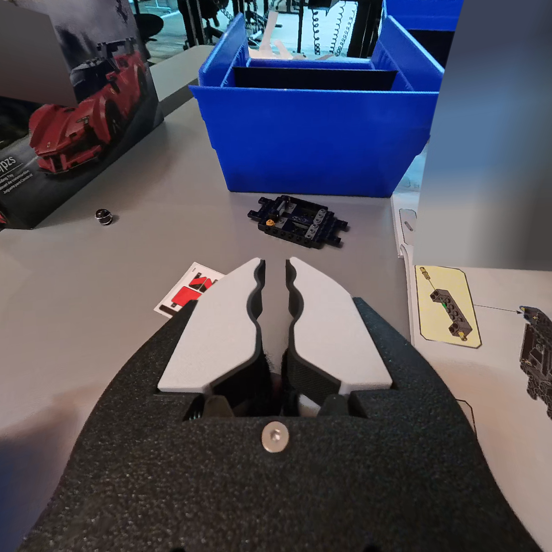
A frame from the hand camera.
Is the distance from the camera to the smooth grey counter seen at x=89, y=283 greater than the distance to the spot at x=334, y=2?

No.

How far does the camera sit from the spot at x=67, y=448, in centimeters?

13.1cm.

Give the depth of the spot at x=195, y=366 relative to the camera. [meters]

I'd estimate 0.069m.

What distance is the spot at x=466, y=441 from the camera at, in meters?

About 0.052m.

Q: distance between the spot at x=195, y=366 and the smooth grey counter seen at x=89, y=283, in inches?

Somewhere around 7.3in.

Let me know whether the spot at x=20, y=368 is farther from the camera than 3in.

Yes.

